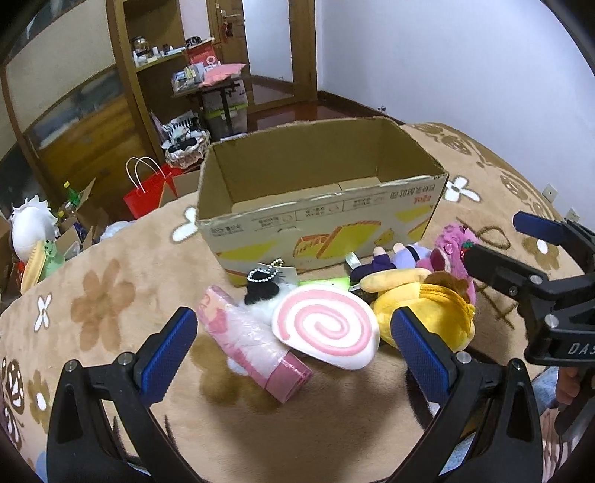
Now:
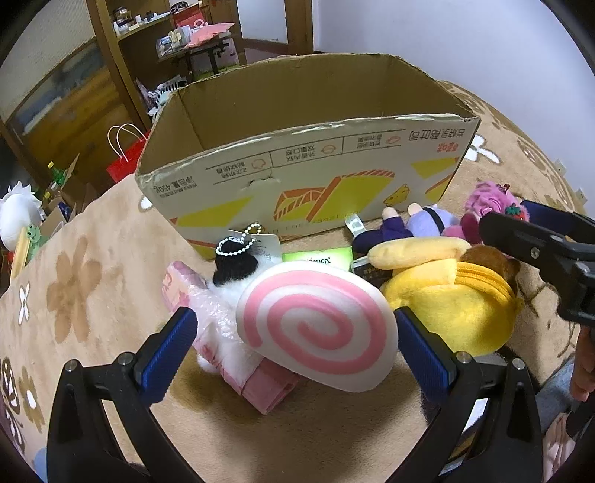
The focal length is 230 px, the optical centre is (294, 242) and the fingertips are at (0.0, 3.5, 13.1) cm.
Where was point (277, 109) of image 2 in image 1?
[292, 164]
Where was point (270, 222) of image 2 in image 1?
[290, 258]
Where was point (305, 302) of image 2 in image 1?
[320, 309]
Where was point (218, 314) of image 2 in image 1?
[250, 324]
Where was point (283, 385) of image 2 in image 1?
[299, 375]
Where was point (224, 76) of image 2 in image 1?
[251, 137]
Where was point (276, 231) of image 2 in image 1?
[293, 265]
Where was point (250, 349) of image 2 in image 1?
[277, 348]
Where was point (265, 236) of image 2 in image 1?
[286, 268]
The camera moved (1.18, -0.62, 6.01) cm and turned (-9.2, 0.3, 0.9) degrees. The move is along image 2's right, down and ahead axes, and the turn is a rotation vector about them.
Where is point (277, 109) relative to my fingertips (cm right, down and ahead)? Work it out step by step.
In image 1: (292, 164)
Lens distortion: too large to triangulate
Depth ≈ 22.2 cm
Right of the camera ≈ -1.8 cm
Down from the camera ≈ -14.7 cm
Offset = (right, down, depth) - fingertips = (-1.8, -14.7, 22.2) - (0.0, 3.5, 13.1) = (-1.8, -18.2, 9.1) cm
Between the fingers? no
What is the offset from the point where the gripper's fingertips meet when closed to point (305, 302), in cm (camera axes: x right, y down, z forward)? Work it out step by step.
In image 1: (320, 309)
Lens distortion: small
Corrected for the turn = (320, 309) rotated by (9.2, -0.3, -0.9) degrees = (319, 270)
Shift in y = 270 - 302 = -32 px
Pixels from centre = 270 - 242 = 28 px
Depth = (focal length × move down - pixels from centre × move ahead) / shift = (230 × (-0.62) - 28 × 6.01) / (-32) = (-142.6 - 168.28) / (-32) = -310.88 / (-32) = 9.7 cm
Right of the camera = (x - centre x) × depth / focal length = (305 - 294) × 9.7 / 230 = 0.5 cm
Down from the camera = (y - centre y) × depth / focal length = (302 - 242) × 9.7 / 230 = 2.5 cm
Offset = (right, down, depth) - fingertips = (0.5, 2.5, 9.7) - (0.0, 3.5, 13.1) = (0.5, -1.0, -3.4) cm
Between the fingers? maybe
